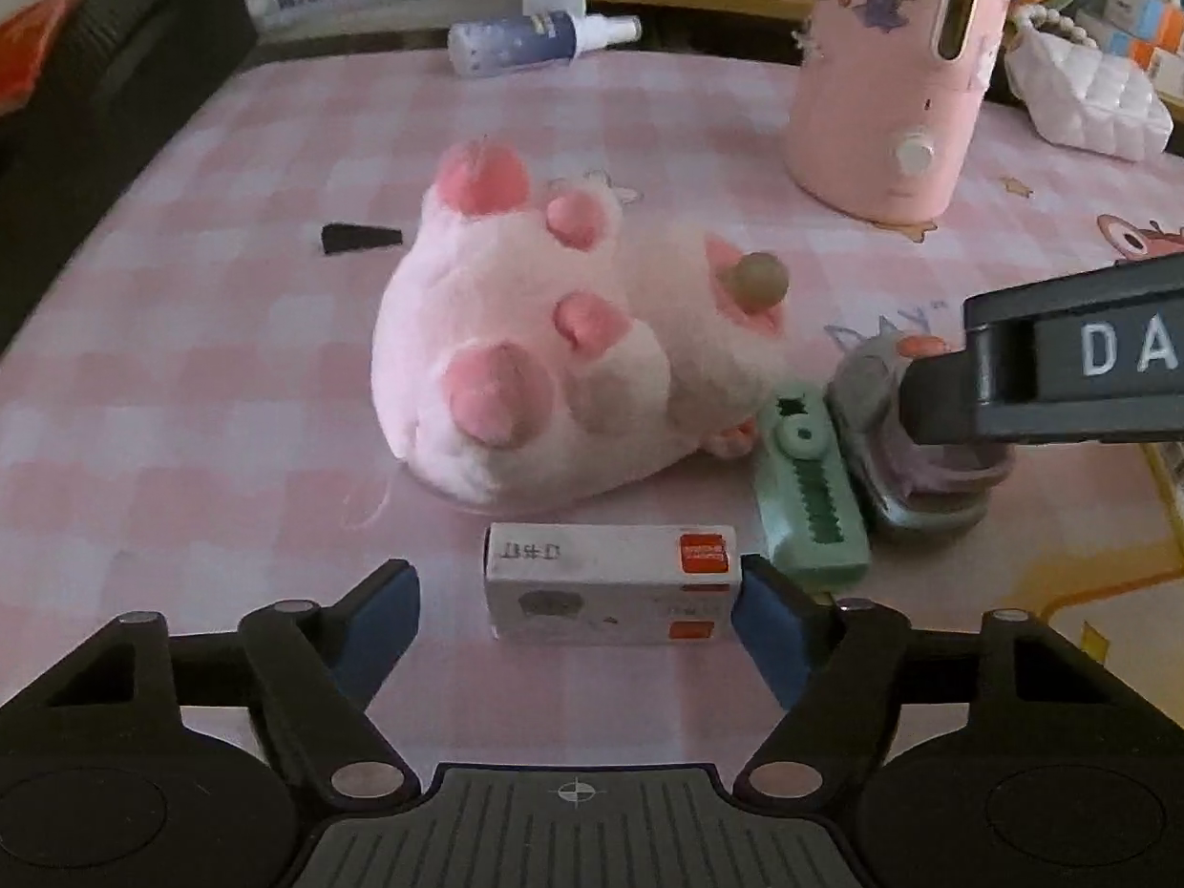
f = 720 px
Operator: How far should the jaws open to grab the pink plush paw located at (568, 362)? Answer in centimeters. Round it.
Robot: 10 cm
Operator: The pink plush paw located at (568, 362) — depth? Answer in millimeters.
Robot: 150 mm
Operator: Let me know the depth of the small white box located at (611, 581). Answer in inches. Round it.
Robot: 6 in
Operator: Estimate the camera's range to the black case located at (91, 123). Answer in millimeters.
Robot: 290 mm
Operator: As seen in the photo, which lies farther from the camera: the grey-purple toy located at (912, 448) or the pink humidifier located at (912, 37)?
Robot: The pink humidifier
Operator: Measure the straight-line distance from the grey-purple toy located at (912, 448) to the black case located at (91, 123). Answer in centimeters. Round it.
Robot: 39 cm
